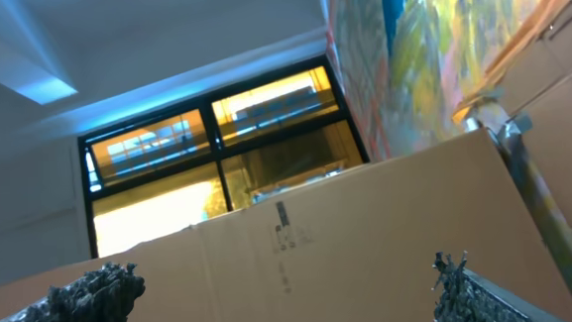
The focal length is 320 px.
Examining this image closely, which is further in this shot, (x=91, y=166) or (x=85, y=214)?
(x=91, y=166)

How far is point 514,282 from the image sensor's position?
2.382ft

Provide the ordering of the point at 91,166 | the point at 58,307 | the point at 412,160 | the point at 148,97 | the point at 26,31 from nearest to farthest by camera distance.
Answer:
1. the point at 58,307
2. the point at 412,160
3. the point at 26,31
4. the point at 148,97
5. the point at 91,166

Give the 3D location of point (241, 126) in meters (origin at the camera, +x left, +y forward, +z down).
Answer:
(0.406, 2.959, -0.317)

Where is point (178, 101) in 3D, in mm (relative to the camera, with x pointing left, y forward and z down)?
(994, 3003, -553)

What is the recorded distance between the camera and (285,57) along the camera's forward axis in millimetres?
2854

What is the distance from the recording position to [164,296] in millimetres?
849

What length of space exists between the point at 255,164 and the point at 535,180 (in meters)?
2.27

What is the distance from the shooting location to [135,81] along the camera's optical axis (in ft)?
8.72

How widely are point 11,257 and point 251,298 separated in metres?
3.02

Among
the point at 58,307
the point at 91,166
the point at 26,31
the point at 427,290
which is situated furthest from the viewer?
the point at 91,166

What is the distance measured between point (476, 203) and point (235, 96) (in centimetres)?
254.3

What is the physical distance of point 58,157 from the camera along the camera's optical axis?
117.69 inches

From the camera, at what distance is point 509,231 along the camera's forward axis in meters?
0.75

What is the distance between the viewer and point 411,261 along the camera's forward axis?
77.5 cm

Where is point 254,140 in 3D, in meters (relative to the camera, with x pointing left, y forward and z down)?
(0.283, 2.901, -0.187)

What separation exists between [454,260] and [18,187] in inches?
140.59

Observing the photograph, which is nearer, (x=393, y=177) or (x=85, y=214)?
(x=393, y=177)

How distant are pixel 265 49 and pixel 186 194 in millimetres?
1423

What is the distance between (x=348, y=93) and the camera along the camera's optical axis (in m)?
2.65

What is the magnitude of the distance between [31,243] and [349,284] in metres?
3.11

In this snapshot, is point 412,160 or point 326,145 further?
point 326,145

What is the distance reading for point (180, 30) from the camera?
107.62 inches
